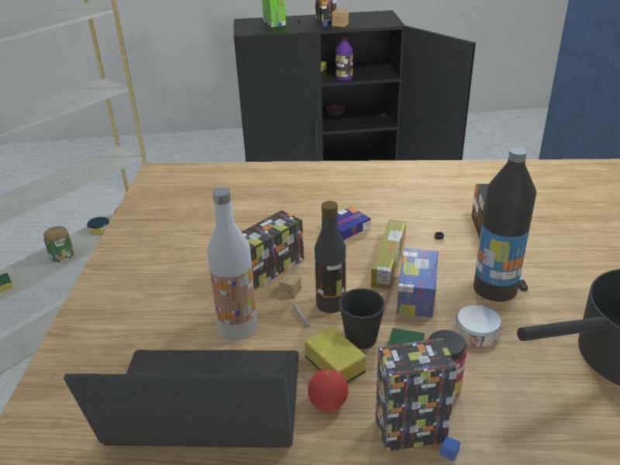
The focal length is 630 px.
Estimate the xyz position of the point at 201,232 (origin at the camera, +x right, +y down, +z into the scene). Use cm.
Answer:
(-25.9, -0.1, 150.2)

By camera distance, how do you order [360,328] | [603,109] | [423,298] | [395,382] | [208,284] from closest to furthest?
[395,382] → [360,328] → [423,298] → [208,284] → [603,109]

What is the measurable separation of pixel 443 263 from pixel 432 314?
0.19 meters

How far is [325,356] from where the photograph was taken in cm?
108.6

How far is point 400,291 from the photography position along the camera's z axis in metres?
1.20

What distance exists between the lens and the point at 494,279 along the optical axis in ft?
4.04

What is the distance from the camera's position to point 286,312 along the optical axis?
124.8 centimetres

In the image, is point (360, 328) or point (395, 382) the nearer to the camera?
point (395, 382)

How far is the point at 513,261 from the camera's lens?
1203 mm

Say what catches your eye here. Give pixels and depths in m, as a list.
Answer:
- box (418, 283): 1.201 m
- bottle (505, 229): 1.164 m
- cup (362, 306): 1.181 m

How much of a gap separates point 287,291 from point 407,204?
0.45 m

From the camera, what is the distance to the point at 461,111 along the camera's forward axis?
2463mm

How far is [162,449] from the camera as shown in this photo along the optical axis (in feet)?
3.23

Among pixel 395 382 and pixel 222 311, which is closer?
pixel 395 382

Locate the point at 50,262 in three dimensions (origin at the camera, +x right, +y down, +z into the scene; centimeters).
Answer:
(-93.2, 10.7, 226.7)

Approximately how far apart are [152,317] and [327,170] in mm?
698

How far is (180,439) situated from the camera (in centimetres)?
97.1

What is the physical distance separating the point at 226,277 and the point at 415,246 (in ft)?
1.65
